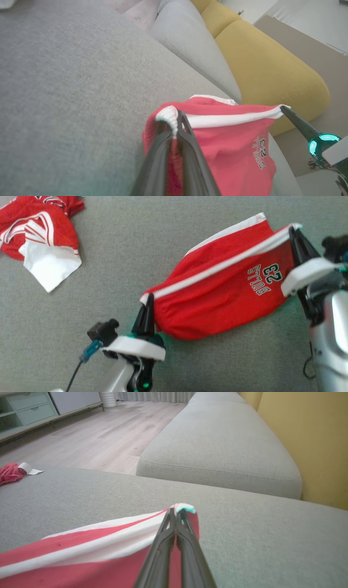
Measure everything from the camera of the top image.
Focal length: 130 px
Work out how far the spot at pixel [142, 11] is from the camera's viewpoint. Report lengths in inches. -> 57.3 in.
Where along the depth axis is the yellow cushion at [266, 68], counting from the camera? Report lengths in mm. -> 768 mm.
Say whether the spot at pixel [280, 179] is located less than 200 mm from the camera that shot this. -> No.
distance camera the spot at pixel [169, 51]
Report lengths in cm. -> 32.9 cm.
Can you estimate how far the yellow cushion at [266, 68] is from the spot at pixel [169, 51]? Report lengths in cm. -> 70.9 cm.
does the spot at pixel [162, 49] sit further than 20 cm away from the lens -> Yes.
